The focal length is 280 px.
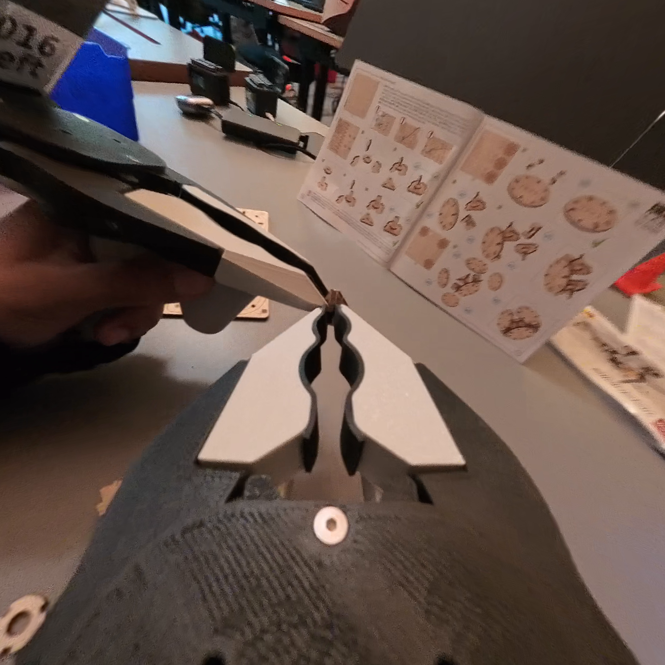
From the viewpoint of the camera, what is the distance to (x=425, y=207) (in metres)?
0.311

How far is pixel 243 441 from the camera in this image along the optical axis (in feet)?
0.224

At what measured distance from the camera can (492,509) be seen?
0.056m

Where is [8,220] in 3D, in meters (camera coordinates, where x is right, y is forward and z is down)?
(-0.143, 0.123, -0.050)

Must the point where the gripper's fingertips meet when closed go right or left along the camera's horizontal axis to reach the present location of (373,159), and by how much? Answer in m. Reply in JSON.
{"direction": "right", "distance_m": 0.049}

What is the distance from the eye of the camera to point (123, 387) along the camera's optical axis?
18.9 cm

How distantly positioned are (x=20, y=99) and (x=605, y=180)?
0.375 metres

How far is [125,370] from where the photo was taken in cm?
19.6

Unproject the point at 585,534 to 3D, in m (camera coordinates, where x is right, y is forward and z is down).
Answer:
(0.178, 0.197, 0.143)

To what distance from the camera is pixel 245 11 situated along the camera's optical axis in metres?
1.911

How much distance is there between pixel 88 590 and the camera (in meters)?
0.045

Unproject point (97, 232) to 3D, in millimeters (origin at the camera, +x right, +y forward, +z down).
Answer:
(-86, 102, -36)

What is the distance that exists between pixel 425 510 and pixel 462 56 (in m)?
0.406

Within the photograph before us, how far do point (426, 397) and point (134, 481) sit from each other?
7.4 cm

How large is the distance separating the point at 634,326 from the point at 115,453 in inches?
23.82

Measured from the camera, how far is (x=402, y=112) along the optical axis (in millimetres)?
306

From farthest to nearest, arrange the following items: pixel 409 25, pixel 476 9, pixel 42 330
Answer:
pixel 409 25
pixel 476 9
pixel 42 330

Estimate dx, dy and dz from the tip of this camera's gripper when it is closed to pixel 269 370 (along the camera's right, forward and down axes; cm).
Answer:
(-2.1, -6.2, 2.7)

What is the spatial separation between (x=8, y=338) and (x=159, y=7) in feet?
15.755

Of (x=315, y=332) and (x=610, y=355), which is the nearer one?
(x=315, y=332)

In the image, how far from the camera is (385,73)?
31.2 centimetres

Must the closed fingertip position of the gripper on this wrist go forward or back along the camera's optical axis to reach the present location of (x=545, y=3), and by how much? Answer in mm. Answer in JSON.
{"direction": "forward", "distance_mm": 93}

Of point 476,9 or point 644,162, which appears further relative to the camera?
point 476,9

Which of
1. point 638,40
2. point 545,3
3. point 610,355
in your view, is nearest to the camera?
point 638,40

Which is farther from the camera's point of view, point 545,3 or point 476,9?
point 476,9

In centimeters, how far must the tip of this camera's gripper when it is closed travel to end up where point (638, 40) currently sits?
33.2

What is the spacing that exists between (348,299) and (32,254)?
0.231 meters
